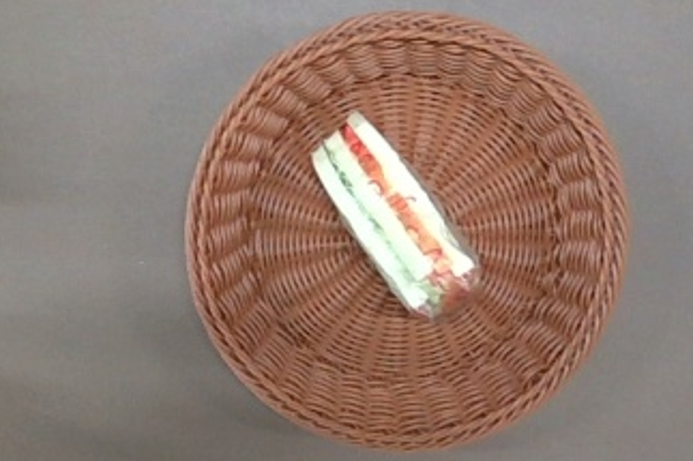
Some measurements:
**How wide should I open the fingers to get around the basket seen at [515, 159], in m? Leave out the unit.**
0.29

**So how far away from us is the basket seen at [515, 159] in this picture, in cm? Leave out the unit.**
58

